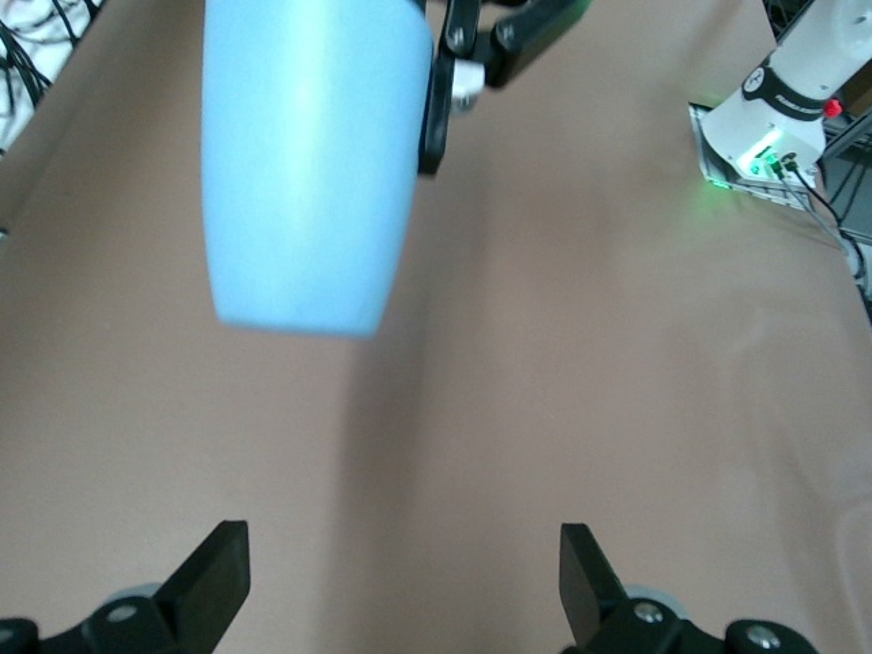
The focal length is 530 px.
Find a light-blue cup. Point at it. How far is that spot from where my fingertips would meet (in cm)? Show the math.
Where the fingertips would meet: at (407, 532), depth ~ 16.4 cm
Light-blue cup: at (316, 82), depth ~ 16.8 cm
Ahead = object depth - fingertip depth = 16.8 - 16.4 = 0.4 cm
Right of the fingertips ~ -2.9 cm
Down from the fingertips ~ -14.2 cm
Total distance = sqrt(ahead**2 + right**2 + down**2) = sqrt(0.4**2 + (-2.9)**2 + (-14.2)**2) = 14.5 cm
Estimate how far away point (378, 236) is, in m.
0.188
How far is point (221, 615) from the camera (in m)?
0.132
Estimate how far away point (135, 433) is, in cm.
47.8
